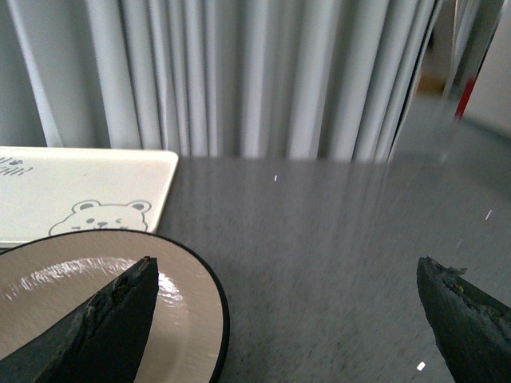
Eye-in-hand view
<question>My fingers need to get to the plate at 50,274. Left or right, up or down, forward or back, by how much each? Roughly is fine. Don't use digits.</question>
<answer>left by nineteen centimetres, down by thirteen centimetres, forward by twelve centimetres</answer>
